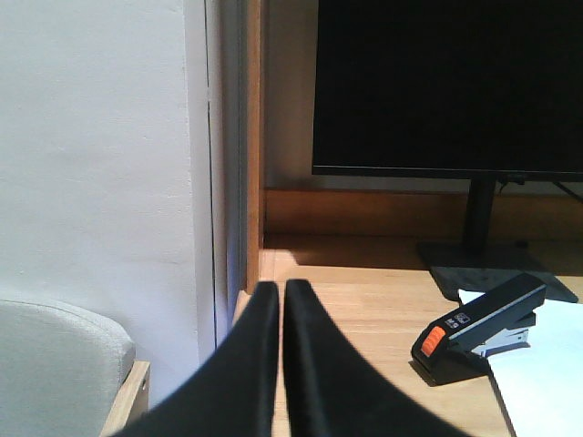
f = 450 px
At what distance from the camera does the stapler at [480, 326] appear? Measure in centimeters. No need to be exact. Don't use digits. Forty-five centimetres.
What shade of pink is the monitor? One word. Black
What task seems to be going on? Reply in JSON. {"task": "reach for the stapler on the desk"}
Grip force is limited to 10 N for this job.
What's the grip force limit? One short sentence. The grip force limit is 10 N.
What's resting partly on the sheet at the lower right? A black stapler with an orange end
